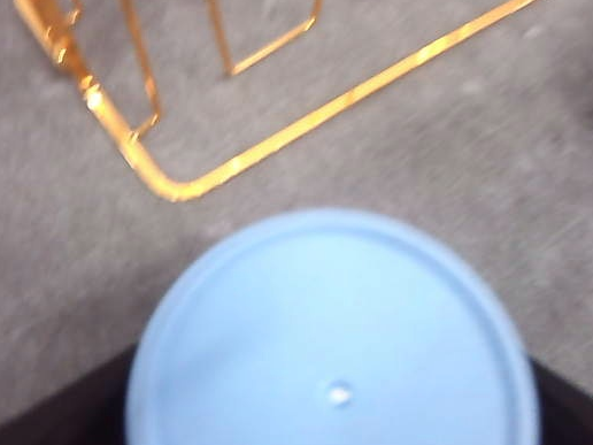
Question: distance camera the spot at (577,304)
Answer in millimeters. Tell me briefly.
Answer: The depth of the spot at (577,304) is 192 millimeters.

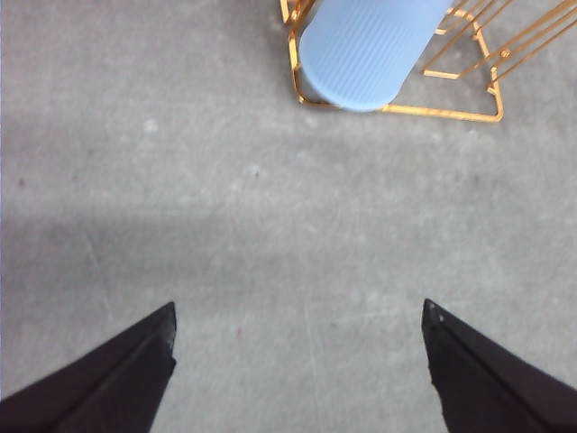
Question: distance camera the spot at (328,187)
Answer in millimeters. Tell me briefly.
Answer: The depth of the spot at (328,187) is 328 millimeters.

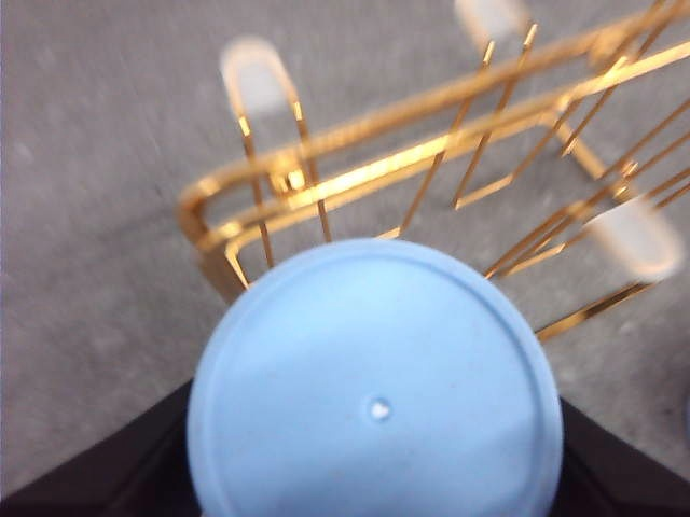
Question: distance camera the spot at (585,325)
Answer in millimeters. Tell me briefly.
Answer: The depth of the spot at (585,325) is 279 millimeters.

